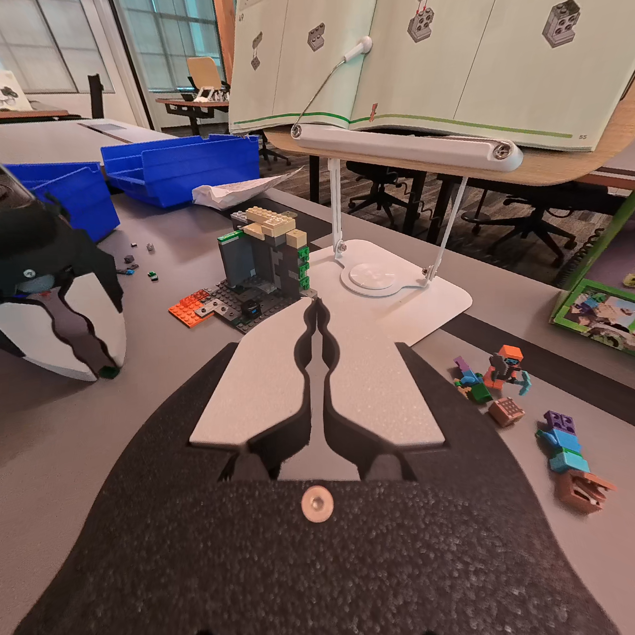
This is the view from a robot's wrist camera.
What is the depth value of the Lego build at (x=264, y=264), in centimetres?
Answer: 34.2 cm.
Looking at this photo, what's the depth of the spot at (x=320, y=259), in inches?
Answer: 16.3 in.
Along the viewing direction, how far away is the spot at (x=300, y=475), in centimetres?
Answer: 18.7 cm.
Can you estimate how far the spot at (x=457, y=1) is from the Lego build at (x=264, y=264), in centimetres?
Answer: 28.0 cm.
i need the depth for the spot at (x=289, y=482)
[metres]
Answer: 0.053 m.
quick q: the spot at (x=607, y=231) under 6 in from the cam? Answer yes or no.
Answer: No.
